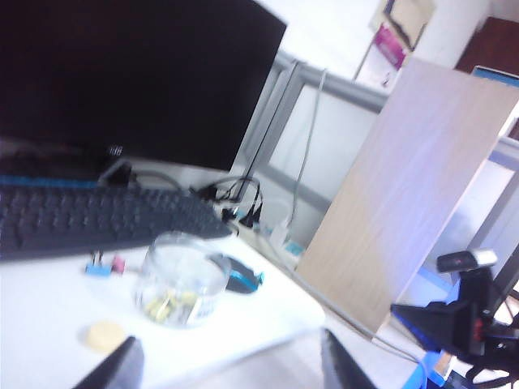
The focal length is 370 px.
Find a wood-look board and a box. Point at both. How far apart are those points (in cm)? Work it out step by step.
Wood-look board: at (405, 186), depth ≈ 68.5 cm
Box: at (180, 279), depth ≈ 38.6 cm
Difference across the image ≈ 36.4 cm
Depth difference = 68.5 - 38.6 = 29.9 cm
Distance = sqrt(difference across the image^2 + depth difference^2) = sqrt(36.4^2 + 29.9^2) = 47.1 cm
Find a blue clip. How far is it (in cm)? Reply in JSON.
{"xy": [98, 269], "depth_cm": 42.6}
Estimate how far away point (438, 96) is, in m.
0.66
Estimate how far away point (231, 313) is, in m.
0.48
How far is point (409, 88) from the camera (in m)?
0.69
